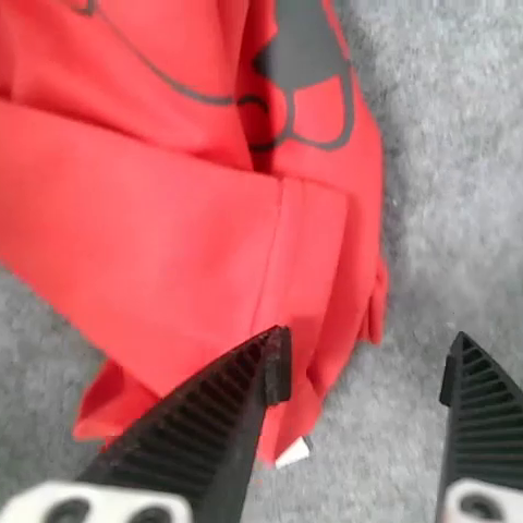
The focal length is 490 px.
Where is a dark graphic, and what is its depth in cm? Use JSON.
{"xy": [304, 55], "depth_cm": 13.8}
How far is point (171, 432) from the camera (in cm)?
8.9
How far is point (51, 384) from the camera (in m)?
0.17
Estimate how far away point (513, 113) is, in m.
0.16
